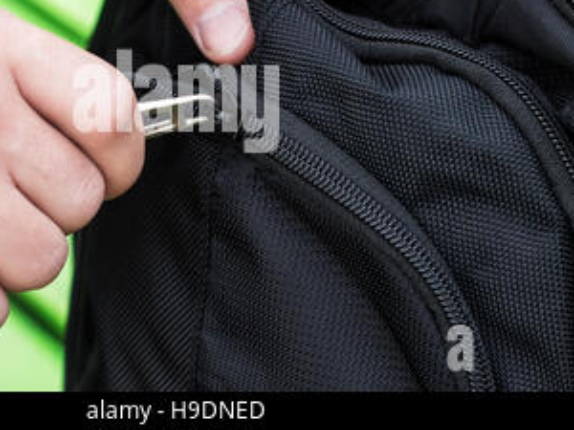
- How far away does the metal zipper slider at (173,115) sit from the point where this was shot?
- Approx. 52.8 cm.
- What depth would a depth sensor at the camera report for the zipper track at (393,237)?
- Approx. 51.8 cm.
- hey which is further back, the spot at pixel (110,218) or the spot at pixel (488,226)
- The spot at pixel (110,218).
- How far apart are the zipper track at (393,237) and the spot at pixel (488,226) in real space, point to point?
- Approx. 3.8 cm.
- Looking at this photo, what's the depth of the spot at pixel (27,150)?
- Approx. 48.6 cm.
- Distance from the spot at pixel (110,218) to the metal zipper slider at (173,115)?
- Approx. 10.2 cm.
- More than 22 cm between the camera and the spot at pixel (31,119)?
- Yep.
